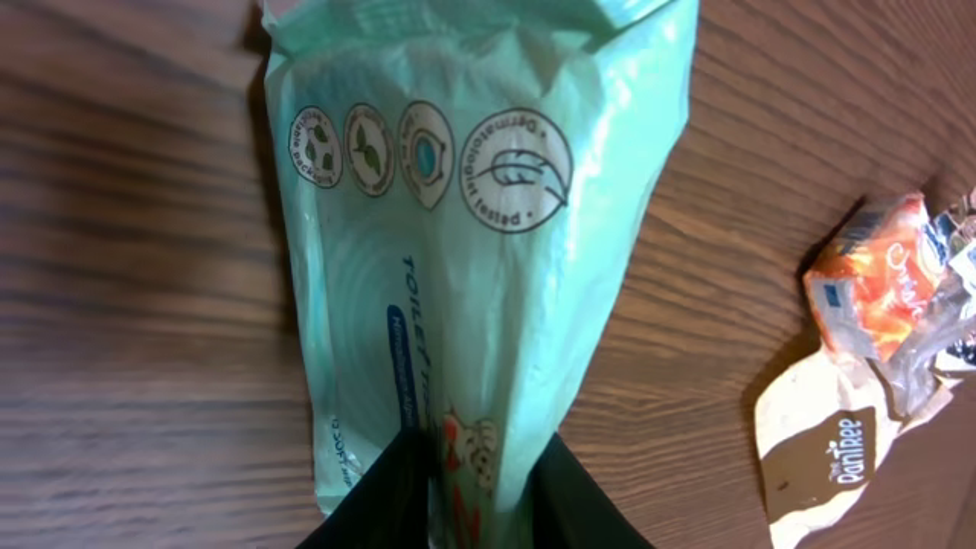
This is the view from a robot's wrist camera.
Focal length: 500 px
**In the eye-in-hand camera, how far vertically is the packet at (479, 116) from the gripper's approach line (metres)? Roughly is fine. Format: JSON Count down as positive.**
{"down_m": -0.06}

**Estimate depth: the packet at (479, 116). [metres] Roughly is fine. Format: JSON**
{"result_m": 0.06}

